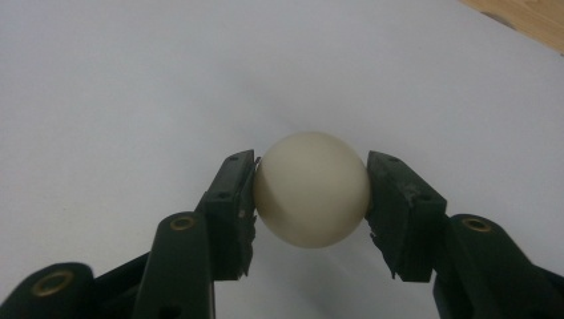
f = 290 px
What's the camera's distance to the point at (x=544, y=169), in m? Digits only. 0.190
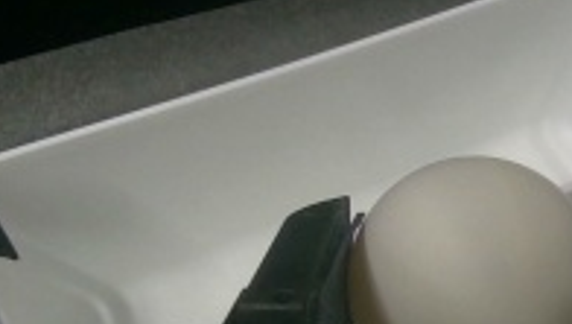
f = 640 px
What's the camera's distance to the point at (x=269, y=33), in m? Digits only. 1.433
